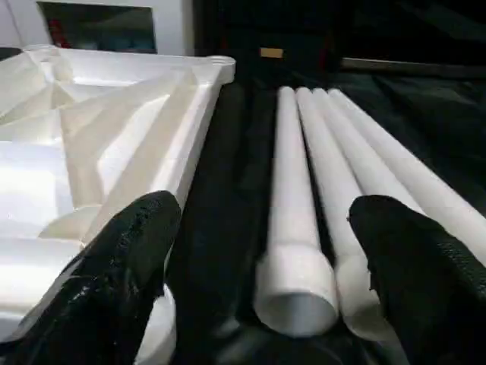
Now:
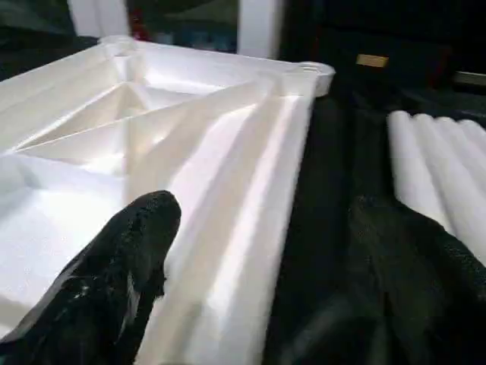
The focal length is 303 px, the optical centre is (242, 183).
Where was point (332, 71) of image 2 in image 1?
[235, 62]
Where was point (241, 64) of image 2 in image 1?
[156, 61]
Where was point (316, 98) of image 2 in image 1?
[222, 84]
